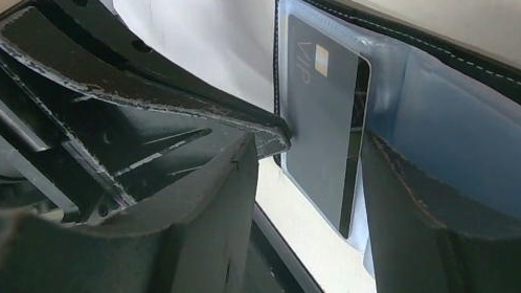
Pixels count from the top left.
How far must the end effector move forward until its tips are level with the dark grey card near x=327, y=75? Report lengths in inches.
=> 1.0
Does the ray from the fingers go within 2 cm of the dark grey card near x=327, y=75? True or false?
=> True.
